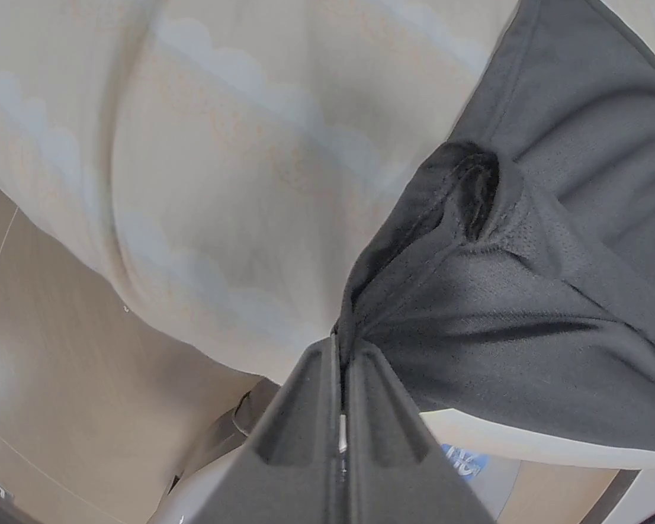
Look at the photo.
The estimated depth of the point at (588, 23) from the camera is 5 inches.
In this photo, of the point at (247, 72) and the point at (440, 385), the one closer to the camera is the point at (247, 72).
The depth of the point at (605, 125) is 5 inches.
The point at (557, 383) appears at a camera distance of 6 inches.
Seen from the camera, the point at (193, 143) lies at a depth of 4 inches.
